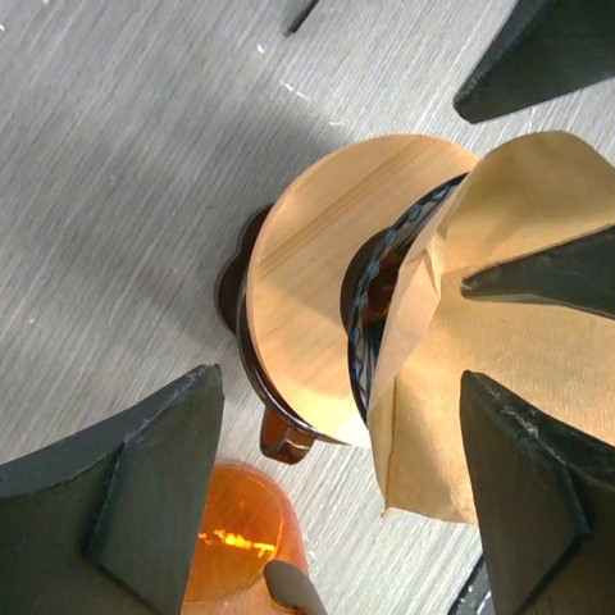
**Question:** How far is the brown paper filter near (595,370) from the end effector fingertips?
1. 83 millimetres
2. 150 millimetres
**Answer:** 1.

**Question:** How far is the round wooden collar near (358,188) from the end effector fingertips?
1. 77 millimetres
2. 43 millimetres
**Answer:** 1.

